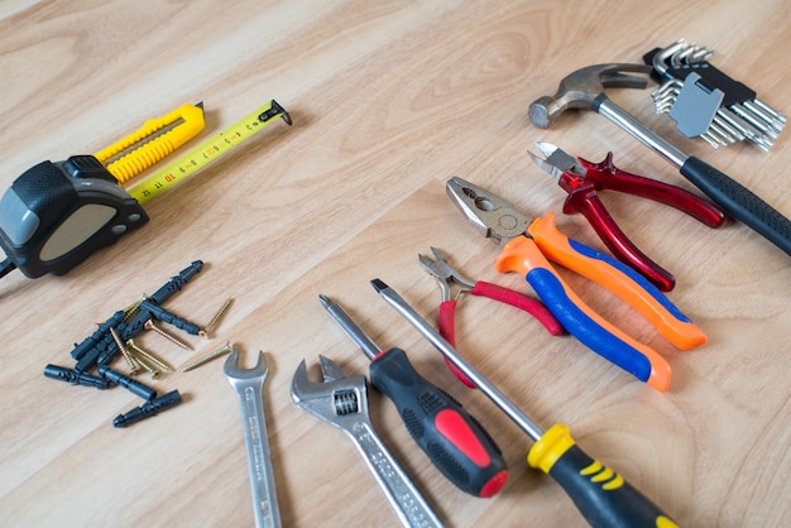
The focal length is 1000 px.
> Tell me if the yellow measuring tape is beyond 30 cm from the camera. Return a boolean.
True
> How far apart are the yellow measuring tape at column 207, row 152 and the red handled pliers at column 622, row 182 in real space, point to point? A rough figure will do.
29 cm.
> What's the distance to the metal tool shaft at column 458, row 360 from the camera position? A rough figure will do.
59 cm.
